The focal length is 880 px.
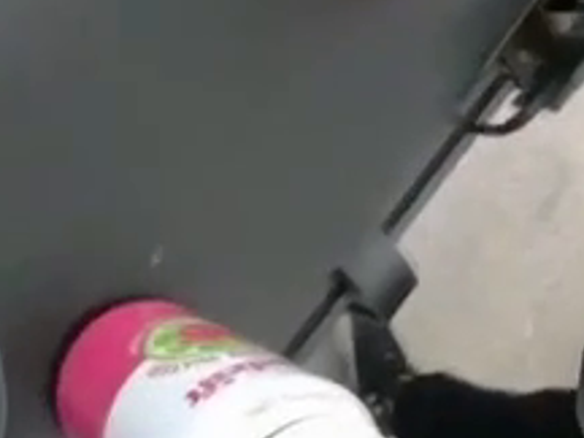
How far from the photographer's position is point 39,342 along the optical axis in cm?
30.2

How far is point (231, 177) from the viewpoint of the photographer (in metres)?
0.329

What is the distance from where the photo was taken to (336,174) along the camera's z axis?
0.352 m

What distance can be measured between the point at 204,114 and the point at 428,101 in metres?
0.101

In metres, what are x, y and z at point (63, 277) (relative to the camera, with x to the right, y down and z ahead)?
(-0.081, 0.021, 0.303)

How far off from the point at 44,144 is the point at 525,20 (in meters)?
0.216

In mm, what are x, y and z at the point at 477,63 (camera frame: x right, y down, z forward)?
(77, -65, 379)

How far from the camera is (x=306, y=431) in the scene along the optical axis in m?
0.222

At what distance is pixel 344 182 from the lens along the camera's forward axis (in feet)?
1.162

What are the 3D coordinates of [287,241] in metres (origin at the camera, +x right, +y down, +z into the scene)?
(-0.003, 0.009, 0.346)

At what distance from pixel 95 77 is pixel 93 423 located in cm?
11.6

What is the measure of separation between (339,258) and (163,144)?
9.0 cm

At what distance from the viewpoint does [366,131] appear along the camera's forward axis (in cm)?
35.6

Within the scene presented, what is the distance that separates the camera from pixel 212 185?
32.6cm

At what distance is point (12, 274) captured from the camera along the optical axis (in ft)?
0.965

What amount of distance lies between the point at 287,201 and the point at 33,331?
10.9cm

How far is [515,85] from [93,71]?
18.9cm

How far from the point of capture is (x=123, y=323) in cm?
29.8
